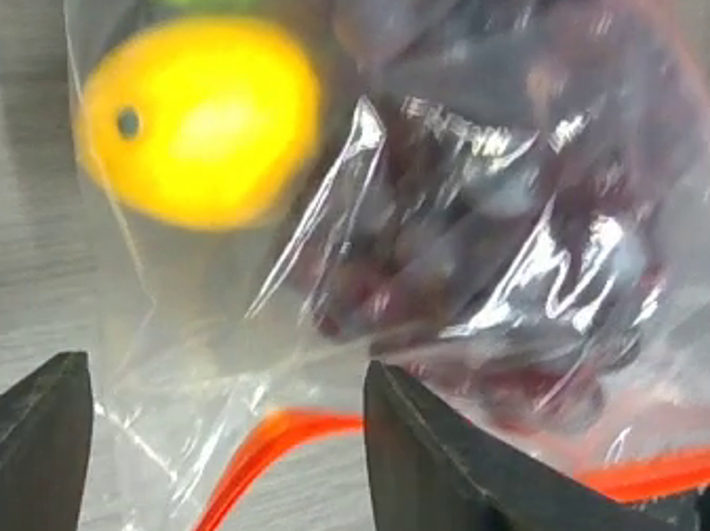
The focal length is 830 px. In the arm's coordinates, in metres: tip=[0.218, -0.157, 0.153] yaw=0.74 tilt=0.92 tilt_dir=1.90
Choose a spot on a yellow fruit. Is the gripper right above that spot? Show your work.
Yellow fruit: at (209, 119)
Going straight down, the gripper lands at: (26, 305)
Offset right in the picture ≈ 0.020 m
Offset up in the picture ≈ 0.052 m
Picture right, in the arm's axes = (cos(yaw), sin(yaw)) = (cos(0.74), sin(0.74)) = (0.738, 0.674)
Picture up, in the arm's axes = (-sin(yaw), cos(yaw)) = (-0.674, 0.738)
Move = offset right × picture right + offset up × picture up = 0.020 × (0.738, 0.674) + 0.052 × (-0.674, 0.738) = (-0.020, 0.052) m
Target = tip + move = (0.218, -0.157) + (-0.020, 0.052) = (0.198, -0.105) m
Length of the move = √((-0.020)² + 0.052²) = 0.056 m
Lined up (within 0.02 m)? 0.056 ≥ 0.02, so no
